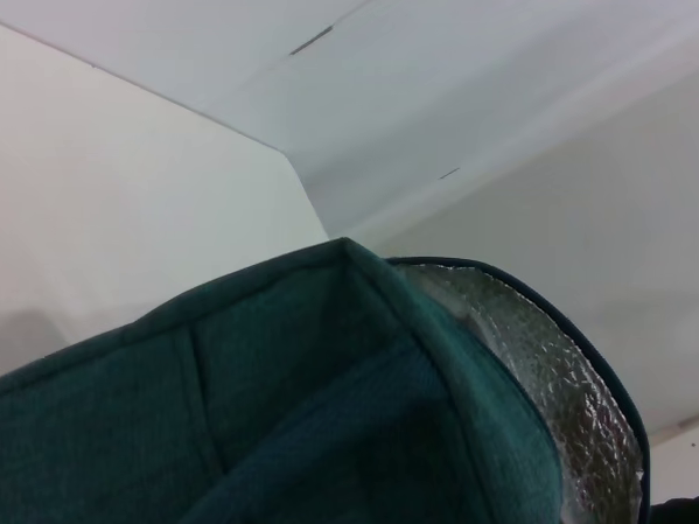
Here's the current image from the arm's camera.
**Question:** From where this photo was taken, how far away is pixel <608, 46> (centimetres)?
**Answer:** 98.8 centimetres

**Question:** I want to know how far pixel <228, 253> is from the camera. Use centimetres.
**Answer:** 56.5 centimetres

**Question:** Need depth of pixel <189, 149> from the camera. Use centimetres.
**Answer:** 59.3 centimetres

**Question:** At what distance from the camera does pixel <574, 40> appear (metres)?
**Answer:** 0.906 metres

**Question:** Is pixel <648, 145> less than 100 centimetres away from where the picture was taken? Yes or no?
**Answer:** no

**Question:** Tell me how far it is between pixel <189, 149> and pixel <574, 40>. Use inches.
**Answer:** 21.7 inches

